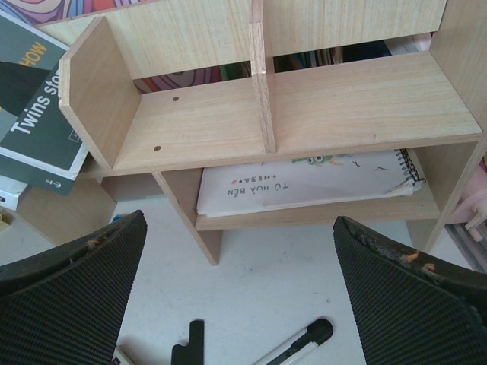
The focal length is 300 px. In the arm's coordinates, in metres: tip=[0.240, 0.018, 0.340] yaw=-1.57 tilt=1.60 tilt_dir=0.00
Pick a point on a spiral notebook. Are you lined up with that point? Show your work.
Spiral notebook: at (249, 188)
Where the gripper would land if it went straight down: (294, 363)
Offset right in the image ≈ -0.033 m
Offset up in the image ≈ 0.192 m
Image right, in the arm's axes = (cos(yaw), sin(yaw)) = (cos(-1.57), sin(-1.57)) = (0.001, -1.000)
Image up, in the arm's axes = (-sin(yaw), cos(yaw)) = (1.000, 0.001)
Move = offset right × image right + offset up × image up = -0.033 × (0.001, -1.000) + 0.192 × (1.000, 0.001) = (0.192, 0.033) m
Goal = tip + move = (0.240, 0.018) + (0.192, 0.033) = (0.432, 0.051) m
Length of the move = √(0.192² + 0.033²) = 0.195 m
Lined up (within 0.02 m)? 0.195 ≥ 0.02, so no
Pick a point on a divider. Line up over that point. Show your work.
Divider: at (99, 93)
Where the gripper would land if it went straight down: (294, 363)
Offset right in the image ≈ -0.163 m
Offset up in the image ≈ 0.201 m
Image right, in the arm's axes = (cos(yaw), sin(yaw)) = (cos(-1.57), sin(-1.57)) = (0.001, -1.000)
Image up, in the arm's axes = (-sin(yaw), cos(yaw)) = (1.000, 0.001)
Move = offset right × image right + offset up × image up = -0.163 × (0.001, -1.000) + 0.201 × (1.000, 0.001) = (0.201, 0.163) m
Goal = tip + move = (0.240, 0.018) + (0.201, 0.163) = (0.441, 0.181) m
Length of the move = √(0.201² + 0.163²) = 0.259 m
Lined up already (within 0.02 m)? 0.259 ≥ 0.02, so no
